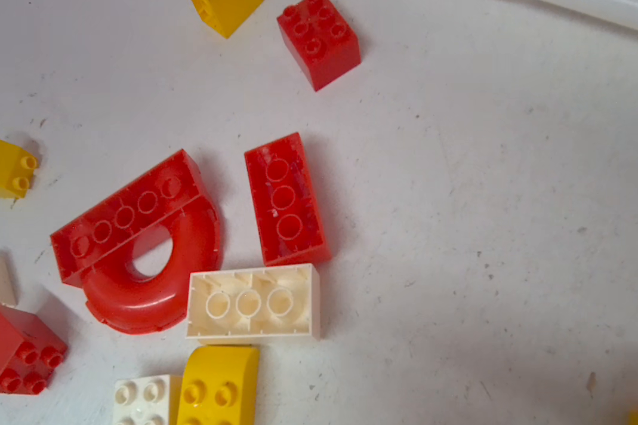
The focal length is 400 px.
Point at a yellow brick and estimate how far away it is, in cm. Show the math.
Position in the image: (219, 377)
Endpoints: (177, 416), (253, 421)
Size in pixels = √((253 − 177)² + (421 − 416)²) = 76 px
Physical size ≈ 3.6 cm
Distance from the camera = focal length × physical size / size in pixels = 400 × 3.6 / 76 = 18.9 cm
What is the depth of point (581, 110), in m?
0.198
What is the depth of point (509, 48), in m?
0.220
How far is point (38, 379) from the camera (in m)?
0.235
